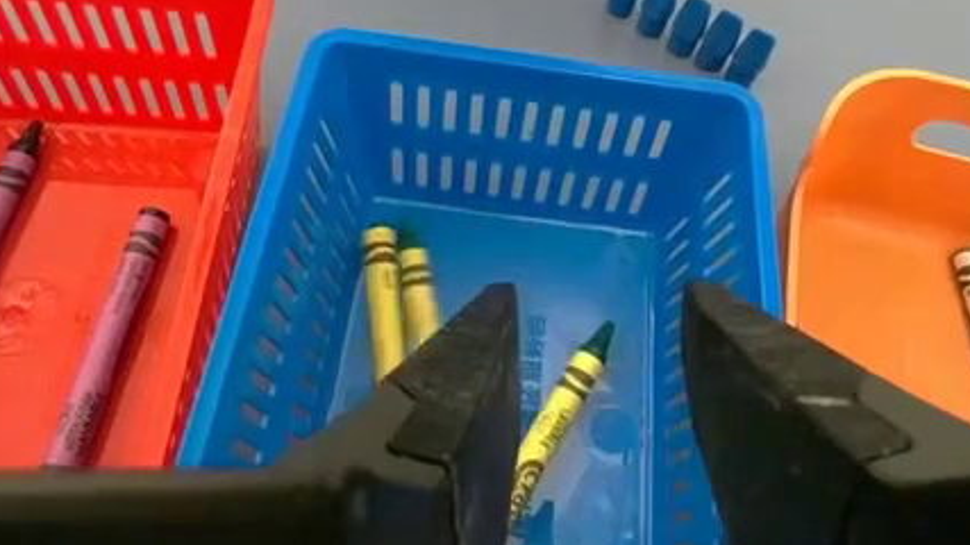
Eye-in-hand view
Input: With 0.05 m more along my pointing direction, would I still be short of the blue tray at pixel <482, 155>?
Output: yep
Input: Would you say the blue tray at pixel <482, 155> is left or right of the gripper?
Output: left
